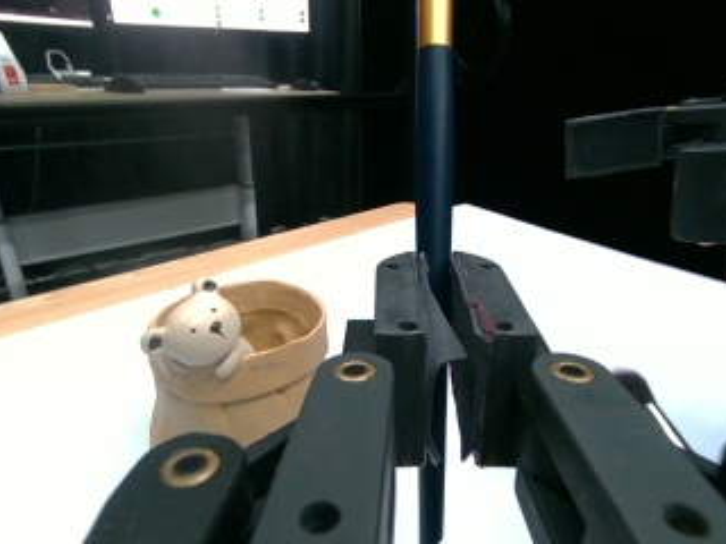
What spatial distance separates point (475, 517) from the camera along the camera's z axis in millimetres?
218

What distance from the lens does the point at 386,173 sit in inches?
61.57

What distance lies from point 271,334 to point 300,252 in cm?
23.4

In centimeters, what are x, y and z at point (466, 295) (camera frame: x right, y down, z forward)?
(1.8, 0.4, 8.4)

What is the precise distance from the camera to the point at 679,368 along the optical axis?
324 millimetres

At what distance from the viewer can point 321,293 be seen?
0.410 m

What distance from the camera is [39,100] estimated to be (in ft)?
3.073

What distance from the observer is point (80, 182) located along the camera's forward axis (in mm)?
1540

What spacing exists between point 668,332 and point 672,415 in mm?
106

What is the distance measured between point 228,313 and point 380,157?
143.0 centimetres

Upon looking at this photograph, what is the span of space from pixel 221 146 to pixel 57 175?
511mm

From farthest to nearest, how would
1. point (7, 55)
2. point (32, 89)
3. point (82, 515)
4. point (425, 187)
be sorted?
point (32, 89) → point (7, 55) → point (82, 515) → point (425, 187)

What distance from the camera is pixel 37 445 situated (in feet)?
0.837

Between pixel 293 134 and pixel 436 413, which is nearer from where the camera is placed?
pixel 436 413

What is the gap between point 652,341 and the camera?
35.4cm

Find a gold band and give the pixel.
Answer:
(436, 23)

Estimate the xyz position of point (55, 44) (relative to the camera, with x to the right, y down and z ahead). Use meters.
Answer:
(-0.856, -0.637, 1.410)

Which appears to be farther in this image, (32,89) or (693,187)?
(32,89)
